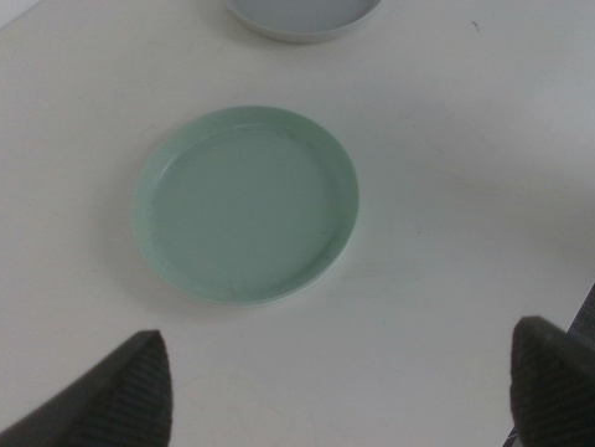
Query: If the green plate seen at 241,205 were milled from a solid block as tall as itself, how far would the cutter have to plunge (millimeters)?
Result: 15
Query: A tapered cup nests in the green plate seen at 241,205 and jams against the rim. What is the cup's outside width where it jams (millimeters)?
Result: 185
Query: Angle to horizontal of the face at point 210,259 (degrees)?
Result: 4
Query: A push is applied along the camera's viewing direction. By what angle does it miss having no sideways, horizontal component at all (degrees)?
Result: 31
